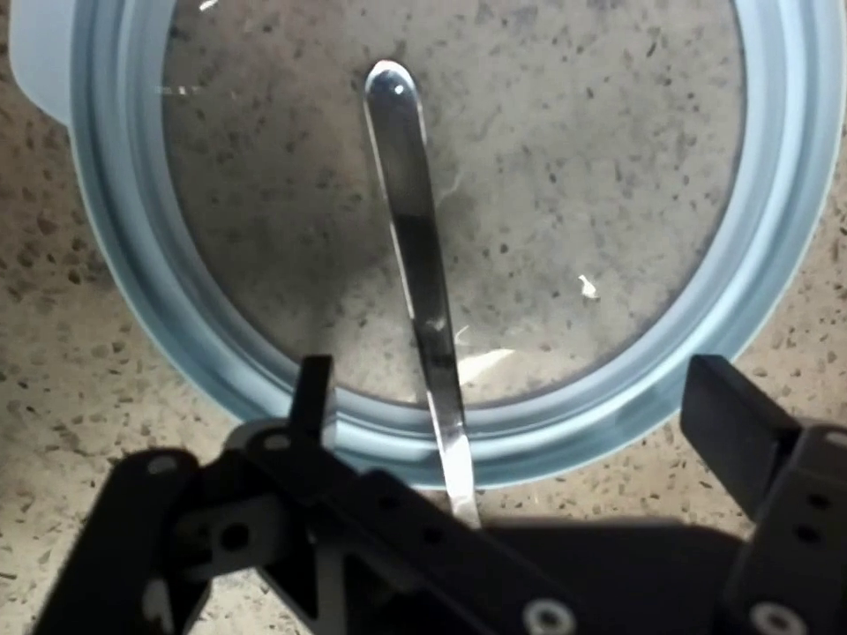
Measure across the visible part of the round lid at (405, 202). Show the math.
Real size: about 14.8 cm
Endpoints: (180, 202), (725, 202)
Apparent size = 725 - 180 = 545 px
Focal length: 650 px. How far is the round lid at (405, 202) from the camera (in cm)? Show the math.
Distance from the camera = focal length * real size / apparent size = 650 * 14.8 / 545 = 17.7 cm
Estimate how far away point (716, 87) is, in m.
0.175
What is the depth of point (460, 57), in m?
0.163
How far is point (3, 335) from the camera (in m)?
0.162
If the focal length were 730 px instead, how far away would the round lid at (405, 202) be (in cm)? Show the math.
Distance from the camera = focal length * real size / apparent size = 730 * 14.8 / 545 = 19.8 cm
